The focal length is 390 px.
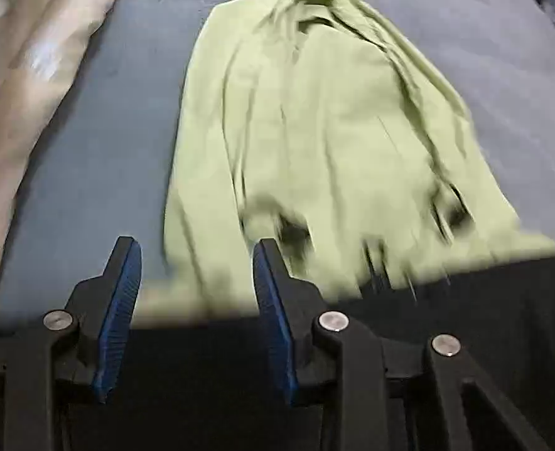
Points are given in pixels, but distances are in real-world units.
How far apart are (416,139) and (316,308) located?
219 mm

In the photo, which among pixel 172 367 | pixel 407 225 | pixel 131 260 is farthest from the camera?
pixel 407 225

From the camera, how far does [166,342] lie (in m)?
0.17

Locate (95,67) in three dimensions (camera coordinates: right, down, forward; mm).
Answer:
(-119, -103, 218)

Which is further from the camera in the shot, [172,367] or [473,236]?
[473,236]

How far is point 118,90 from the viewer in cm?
21.9

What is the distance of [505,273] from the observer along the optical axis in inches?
9.64

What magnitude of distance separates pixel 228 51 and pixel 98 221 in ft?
0.47

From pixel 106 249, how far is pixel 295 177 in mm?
113

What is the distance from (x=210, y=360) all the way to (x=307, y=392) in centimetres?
10.6

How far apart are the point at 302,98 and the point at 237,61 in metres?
0.05

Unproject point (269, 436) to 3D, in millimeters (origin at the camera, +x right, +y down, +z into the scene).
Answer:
(1, 101, 164)

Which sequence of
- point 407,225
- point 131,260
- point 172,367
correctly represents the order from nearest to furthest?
point 131,260 < point 172,367 < point 407,225

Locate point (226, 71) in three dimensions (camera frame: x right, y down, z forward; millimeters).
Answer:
(-32, -100, 235)

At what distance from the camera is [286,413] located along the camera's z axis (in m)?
0.17

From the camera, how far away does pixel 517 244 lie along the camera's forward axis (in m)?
0.26

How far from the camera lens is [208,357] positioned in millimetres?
168

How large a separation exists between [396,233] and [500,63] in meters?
0.34

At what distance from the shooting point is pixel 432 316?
214 millimetres

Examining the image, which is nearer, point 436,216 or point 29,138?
point 29,138

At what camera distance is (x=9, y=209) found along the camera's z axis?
0.16 meters

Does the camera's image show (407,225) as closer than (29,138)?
No

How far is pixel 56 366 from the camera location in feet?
0.21
